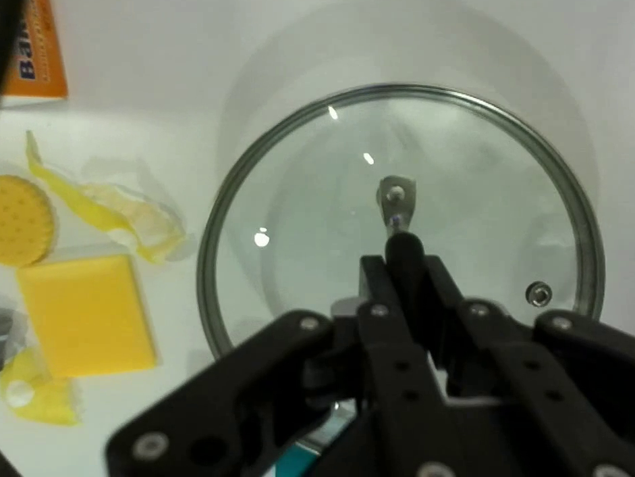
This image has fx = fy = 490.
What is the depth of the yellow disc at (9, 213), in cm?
26.4
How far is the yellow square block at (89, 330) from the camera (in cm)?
27.9
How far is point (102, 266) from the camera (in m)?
0.259
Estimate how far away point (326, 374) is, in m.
0.120
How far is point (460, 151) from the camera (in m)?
0.218
